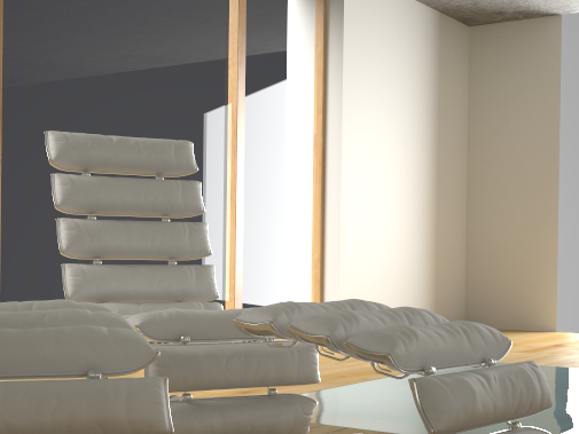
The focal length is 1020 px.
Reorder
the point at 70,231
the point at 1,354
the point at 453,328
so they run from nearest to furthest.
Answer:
the point at 1,354 < the point at 453,328 < the point at 70,231

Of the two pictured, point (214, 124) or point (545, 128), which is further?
point (545, 128)

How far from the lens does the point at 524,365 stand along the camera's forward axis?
8.07ft

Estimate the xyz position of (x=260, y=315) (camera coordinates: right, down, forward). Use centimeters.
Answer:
(-7, 23, 240)

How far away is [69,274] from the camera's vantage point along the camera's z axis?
322 centimetres

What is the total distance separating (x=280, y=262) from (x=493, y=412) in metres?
4.09

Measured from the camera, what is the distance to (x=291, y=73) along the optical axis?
6458 mm

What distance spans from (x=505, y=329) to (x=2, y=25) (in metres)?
5.16

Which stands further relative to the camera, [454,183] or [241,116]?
[454,183]

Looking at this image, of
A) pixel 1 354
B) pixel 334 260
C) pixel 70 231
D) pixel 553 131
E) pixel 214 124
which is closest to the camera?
pixel 1 354

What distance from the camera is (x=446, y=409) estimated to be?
2.11 metres

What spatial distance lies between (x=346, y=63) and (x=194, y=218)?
179 centimetres

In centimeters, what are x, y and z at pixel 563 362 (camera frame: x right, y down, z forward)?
(148, 79, 563)

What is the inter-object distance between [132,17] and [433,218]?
3.51 metres

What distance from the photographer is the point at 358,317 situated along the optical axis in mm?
2378

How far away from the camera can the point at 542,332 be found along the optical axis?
7.95 m

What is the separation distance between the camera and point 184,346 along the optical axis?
109 inches

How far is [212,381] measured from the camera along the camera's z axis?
276 centimetres

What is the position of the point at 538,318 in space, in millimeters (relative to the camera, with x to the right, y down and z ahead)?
(1933, 802, 8118)

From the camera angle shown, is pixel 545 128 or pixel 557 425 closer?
pixel 557 425

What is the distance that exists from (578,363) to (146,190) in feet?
10.0

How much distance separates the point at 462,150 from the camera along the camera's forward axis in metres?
8.40

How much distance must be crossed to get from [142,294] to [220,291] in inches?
96.2
